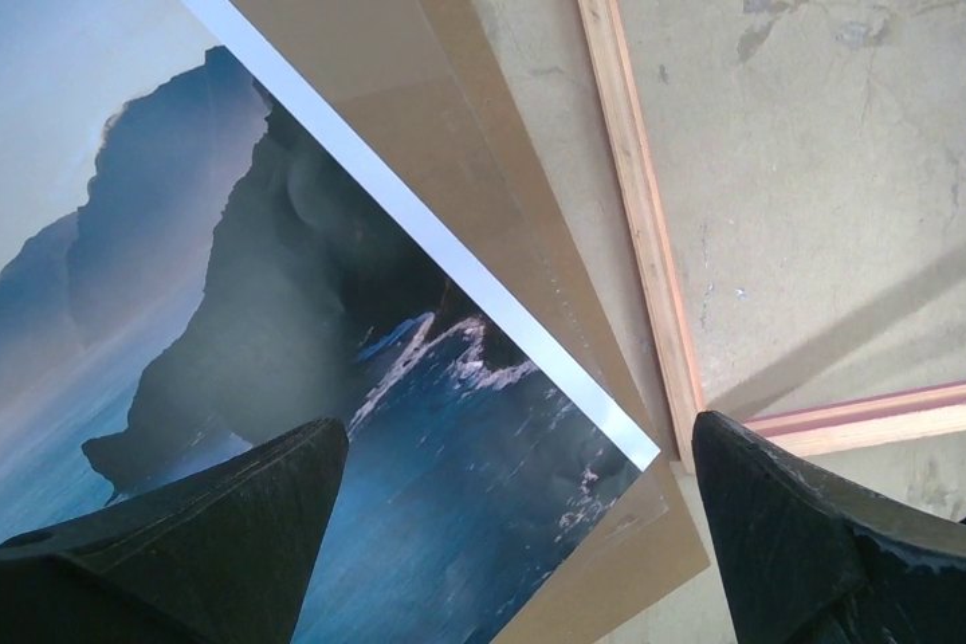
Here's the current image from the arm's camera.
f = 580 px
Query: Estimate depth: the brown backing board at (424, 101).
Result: 0.289 meters
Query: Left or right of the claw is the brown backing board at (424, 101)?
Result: Left
